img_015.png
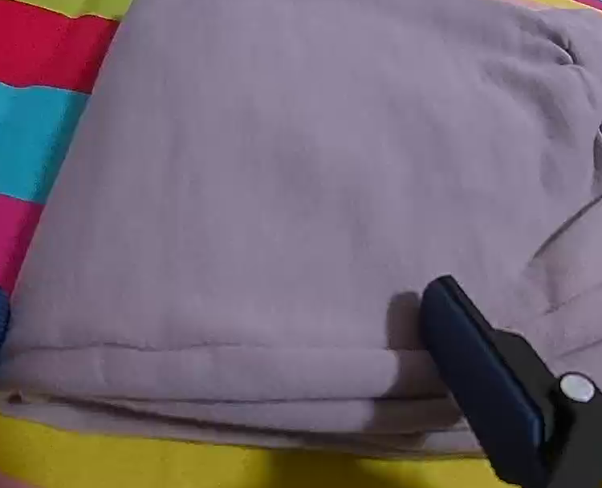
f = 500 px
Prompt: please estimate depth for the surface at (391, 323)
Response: 11.7cm

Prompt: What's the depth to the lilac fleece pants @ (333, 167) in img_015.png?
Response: 14.1cm

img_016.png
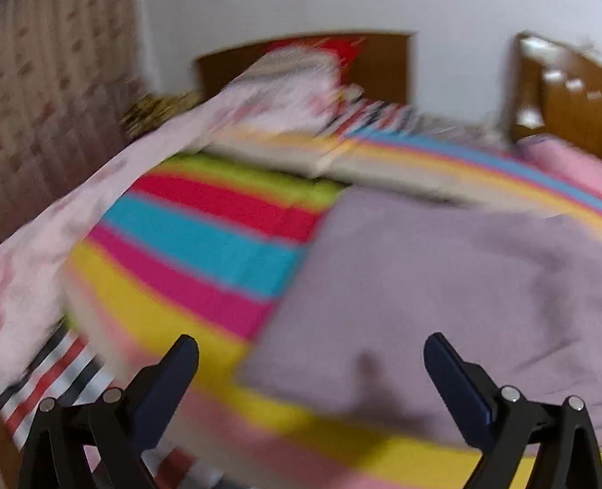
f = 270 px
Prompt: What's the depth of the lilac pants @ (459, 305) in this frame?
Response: 17.7cm

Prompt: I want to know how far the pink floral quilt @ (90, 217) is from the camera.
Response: 52.7cm

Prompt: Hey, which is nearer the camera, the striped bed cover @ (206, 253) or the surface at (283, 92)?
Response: the striped bed cover @ (206, 253)

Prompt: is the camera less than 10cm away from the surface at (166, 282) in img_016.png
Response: no

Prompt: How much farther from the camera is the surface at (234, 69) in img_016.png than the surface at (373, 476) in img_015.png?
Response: 146.2cm

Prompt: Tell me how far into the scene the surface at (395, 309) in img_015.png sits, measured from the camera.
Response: 12.0cm

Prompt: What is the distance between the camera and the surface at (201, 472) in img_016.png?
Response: 12.3cm

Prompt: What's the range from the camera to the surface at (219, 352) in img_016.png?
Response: 19.1cm

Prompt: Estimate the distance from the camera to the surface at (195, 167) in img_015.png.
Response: 13.1cm

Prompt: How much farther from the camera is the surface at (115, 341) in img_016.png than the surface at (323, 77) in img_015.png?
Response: 4.3cm

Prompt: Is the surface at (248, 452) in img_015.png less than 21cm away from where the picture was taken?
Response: yes

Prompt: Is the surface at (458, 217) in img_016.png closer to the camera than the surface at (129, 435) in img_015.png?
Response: no

